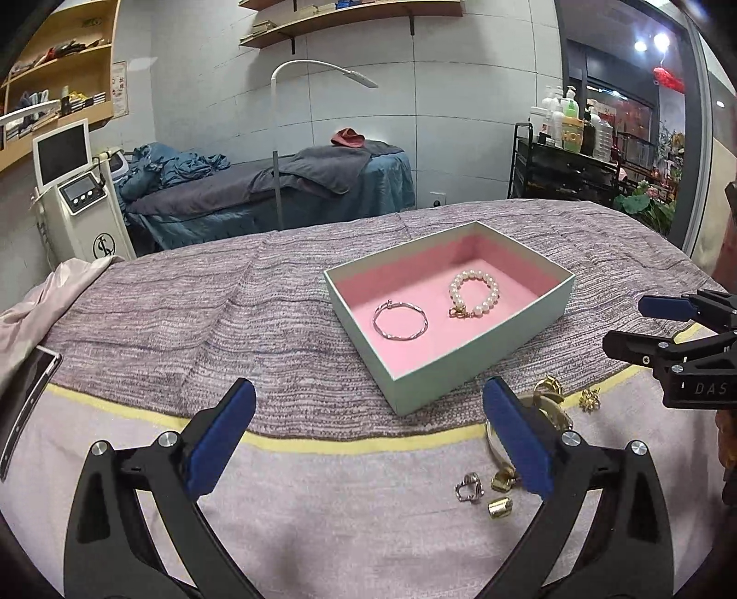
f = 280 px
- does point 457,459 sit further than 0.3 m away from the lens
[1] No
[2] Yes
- 1
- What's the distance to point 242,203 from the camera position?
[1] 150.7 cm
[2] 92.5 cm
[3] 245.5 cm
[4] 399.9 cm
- 2
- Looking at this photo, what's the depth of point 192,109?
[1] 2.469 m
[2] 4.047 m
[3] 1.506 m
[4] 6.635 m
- 3
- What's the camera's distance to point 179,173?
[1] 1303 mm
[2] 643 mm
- 1
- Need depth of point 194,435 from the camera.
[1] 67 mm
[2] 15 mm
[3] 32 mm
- 1
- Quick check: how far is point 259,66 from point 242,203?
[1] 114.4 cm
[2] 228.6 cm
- 1
